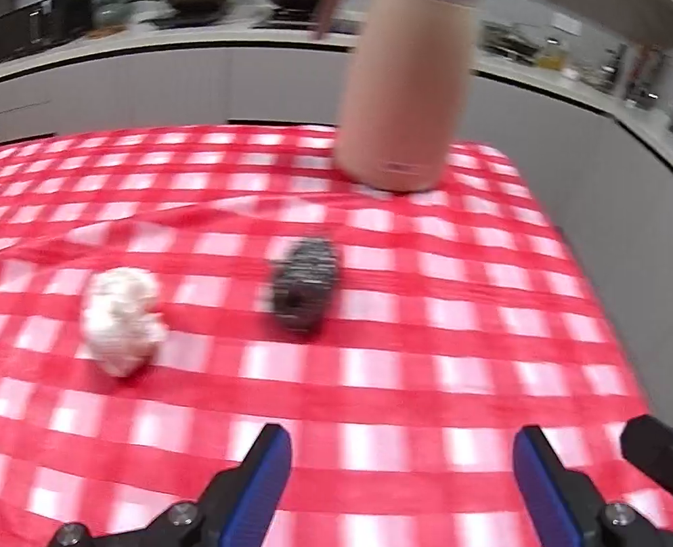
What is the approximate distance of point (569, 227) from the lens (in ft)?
6.059

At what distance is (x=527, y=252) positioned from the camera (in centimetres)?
38.3

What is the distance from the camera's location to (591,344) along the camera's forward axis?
0.974 feet

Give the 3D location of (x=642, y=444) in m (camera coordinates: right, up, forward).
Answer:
(0.103, -0.056, 0.103)

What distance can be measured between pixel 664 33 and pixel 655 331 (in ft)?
5.991

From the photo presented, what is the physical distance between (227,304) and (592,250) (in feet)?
6.107

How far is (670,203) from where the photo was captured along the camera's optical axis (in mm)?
1154

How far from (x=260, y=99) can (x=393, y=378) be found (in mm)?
1533

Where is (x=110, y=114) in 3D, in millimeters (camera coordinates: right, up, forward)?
(-998, 710, 1522)

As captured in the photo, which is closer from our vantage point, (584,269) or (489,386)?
(489,386)

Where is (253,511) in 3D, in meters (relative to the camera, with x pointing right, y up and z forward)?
(-0.021, -0.053, 0.082)

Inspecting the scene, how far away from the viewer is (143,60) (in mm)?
1383

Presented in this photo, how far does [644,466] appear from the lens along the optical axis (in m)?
0.098

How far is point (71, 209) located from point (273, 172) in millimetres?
227

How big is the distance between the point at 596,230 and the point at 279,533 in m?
1.915

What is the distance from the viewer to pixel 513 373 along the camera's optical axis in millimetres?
269

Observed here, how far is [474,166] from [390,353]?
34.1 cm

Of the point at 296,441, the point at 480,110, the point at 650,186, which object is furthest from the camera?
the point at 480,110

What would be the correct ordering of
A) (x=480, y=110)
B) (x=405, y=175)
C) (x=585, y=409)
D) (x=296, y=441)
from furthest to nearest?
(x=480, y=110), (x=405, y=175), (x=585, y=409), (x=296, y=441)

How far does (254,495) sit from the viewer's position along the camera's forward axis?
84mm

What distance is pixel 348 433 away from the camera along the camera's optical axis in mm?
227

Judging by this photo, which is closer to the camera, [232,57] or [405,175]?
[405,175]
